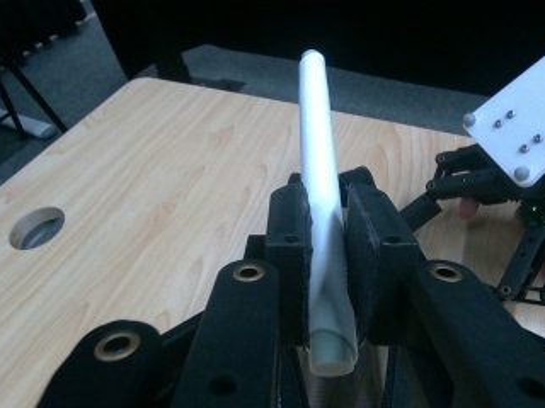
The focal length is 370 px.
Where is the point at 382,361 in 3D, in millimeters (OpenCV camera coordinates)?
(72, 103, 238)

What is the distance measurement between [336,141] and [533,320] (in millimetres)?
231

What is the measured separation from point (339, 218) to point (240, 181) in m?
0.253

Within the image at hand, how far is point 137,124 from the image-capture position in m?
0.443

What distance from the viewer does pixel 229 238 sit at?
0.318m

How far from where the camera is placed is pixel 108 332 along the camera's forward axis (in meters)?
0.062

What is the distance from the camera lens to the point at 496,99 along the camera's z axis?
17.1 cm

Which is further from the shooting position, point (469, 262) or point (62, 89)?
point (62, 89)

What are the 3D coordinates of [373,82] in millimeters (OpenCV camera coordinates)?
(375, -450, 1346)

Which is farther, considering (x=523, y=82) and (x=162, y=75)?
(x=162, y=75)

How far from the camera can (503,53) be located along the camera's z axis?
984mm

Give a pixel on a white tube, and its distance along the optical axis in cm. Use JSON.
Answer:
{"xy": [317, 160], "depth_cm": 14.1}

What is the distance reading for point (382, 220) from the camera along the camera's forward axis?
0.084m

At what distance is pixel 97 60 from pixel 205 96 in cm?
172.0

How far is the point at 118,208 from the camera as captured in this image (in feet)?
1.175

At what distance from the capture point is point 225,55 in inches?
63.82

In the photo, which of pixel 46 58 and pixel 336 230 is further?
pixel 46 58

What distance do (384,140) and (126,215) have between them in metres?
0.263
